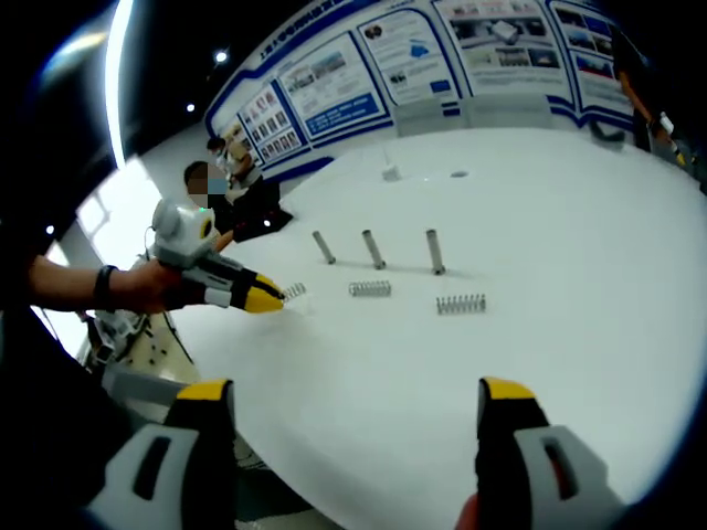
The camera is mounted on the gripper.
From the lens, the spot at 228,400 is about three inches away.
Of the spot at 379,94 and the spot at 329,317, the one with the larger depth is the spot at 379,94.
Given the spot at 434,115 and the spot at 473,372, the farther one from the lens is the spot at 434,115.
Along the camera's viewing axis, the spot at 207,125 is one hundred twenty-three inches out.
From the lens, the spot at 373,322 is about ten inches away.
